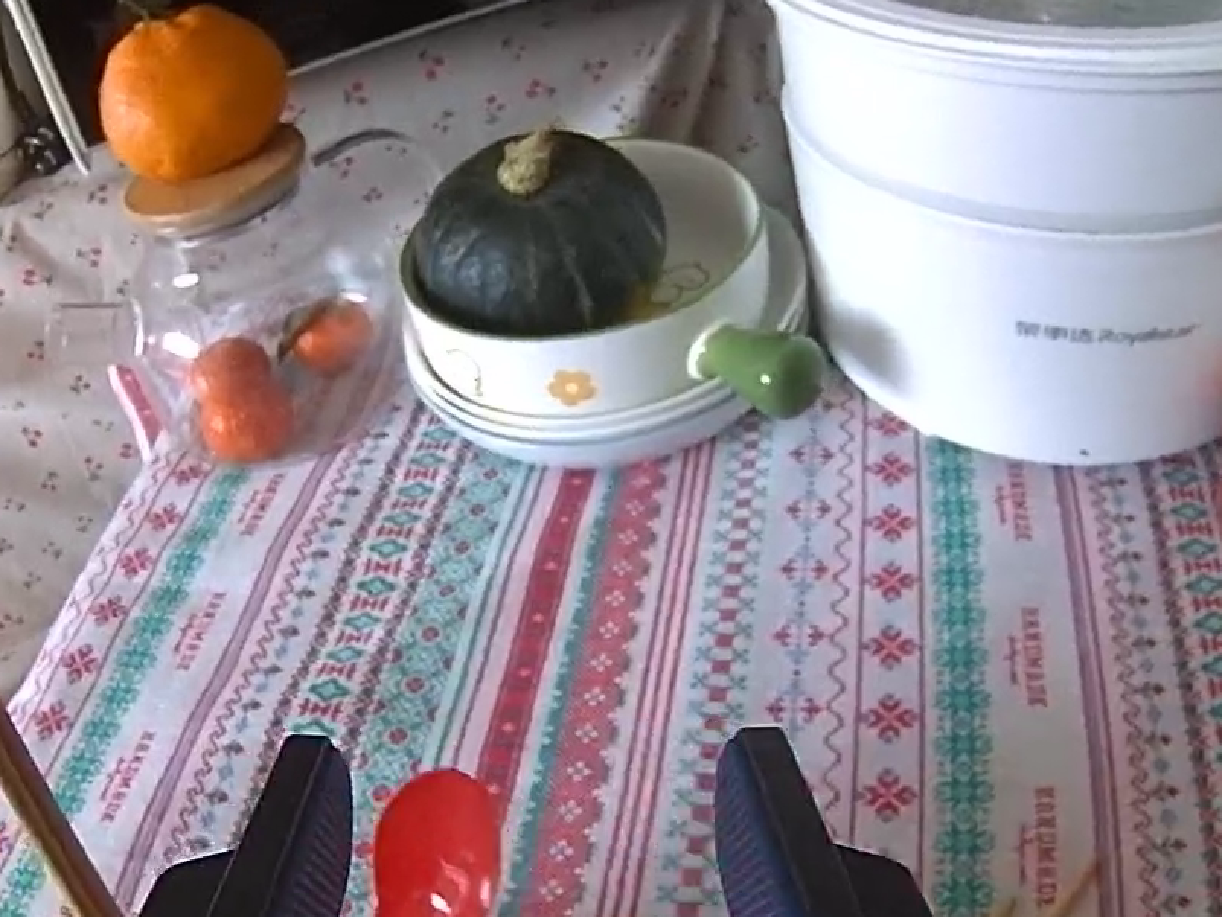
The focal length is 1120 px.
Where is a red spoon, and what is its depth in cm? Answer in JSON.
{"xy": [435, 856], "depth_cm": 18.9}
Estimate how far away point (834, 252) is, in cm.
42.1
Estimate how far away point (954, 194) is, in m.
0.344
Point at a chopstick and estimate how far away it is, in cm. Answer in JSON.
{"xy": [44, 837], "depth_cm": 20.8}
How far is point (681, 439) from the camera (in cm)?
44.5
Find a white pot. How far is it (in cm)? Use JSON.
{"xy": [1128, 52], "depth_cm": 28.1}
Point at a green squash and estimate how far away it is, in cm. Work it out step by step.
Position in the image: (544, 238)
Edges: (412, 272), (659, 201)
Size in the image = √((659 − 412)² + (272 − 201)²) = 257 px
Actual size ≈ 10.4 cm
Depth = focal length × actual size / size in the image = 1120 × 10.4 / 257 = 45.3 cm
